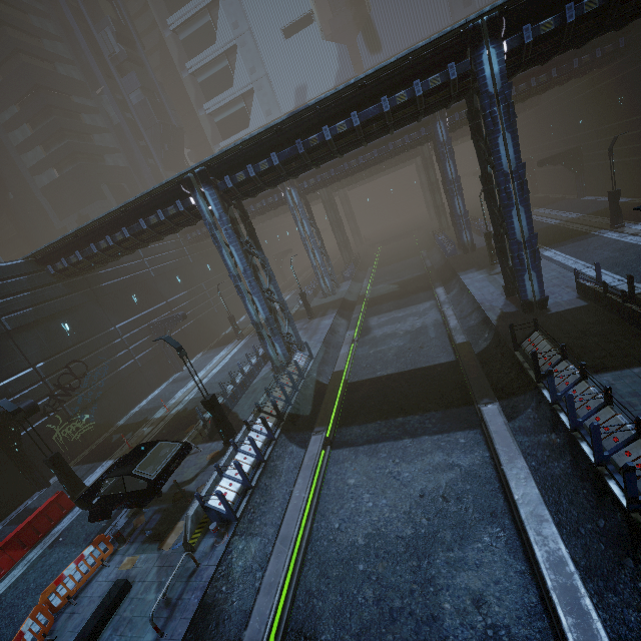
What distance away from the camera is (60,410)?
764 inches

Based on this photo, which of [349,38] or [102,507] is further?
[349,38]

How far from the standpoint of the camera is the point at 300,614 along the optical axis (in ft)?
26.7

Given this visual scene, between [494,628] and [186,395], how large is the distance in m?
20.5

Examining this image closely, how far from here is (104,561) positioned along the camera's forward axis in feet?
34.7

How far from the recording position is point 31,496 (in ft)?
56.1

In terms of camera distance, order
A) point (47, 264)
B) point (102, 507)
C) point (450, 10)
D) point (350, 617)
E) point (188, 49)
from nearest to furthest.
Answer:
point (350, 617)
point (102, 507)
point (47, 264)
point (450, 10)
point (188, 49)

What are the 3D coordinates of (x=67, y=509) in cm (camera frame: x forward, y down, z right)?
(1436, 846, -1133)

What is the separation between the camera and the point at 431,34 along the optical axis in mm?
42594

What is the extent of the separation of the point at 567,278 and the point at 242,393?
1908cm

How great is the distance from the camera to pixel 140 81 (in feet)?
159

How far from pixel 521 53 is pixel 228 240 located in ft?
48.2

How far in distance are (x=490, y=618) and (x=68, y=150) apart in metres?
58.4

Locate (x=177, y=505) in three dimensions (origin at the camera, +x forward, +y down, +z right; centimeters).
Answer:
(1206, 695, -537)

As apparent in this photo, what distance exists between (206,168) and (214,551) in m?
16.8

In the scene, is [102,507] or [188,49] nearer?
[102,507]

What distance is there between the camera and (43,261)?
20.2 meters

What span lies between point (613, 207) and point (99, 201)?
54.7m

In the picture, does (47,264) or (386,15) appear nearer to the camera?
(47,264)

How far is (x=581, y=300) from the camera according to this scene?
48.2 feet

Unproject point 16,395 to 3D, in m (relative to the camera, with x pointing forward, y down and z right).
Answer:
(17.75, 4.13, -16.83)

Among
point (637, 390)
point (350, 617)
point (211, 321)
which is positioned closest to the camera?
point (350, 617)

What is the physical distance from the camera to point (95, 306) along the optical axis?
2339 cm
